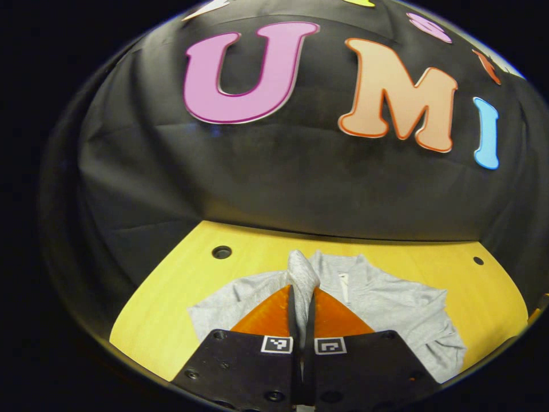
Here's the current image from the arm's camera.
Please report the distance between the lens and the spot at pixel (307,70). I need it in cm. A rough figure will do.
28 cm.
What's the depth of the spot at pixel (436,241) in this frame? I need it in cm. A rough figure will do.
Somewhere near 42 cm.
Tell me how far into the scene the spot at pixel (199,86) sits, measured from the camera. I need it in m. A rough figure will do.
The depth is 0.32 m.
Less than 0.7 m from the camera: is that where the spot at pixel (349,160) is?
Yes.
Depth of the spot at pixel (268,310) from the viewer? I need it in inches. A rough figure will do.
Around 4 in.
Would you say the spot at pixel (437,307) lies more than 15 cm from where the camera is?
Yes.
